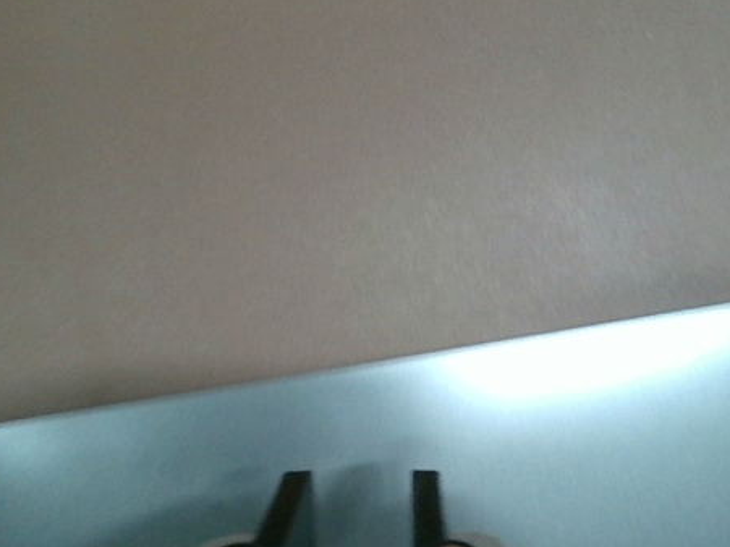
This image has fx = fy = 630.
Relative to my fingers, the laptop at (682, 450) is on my right.
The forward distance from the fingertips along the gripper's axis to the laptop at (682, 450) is 5 cm.
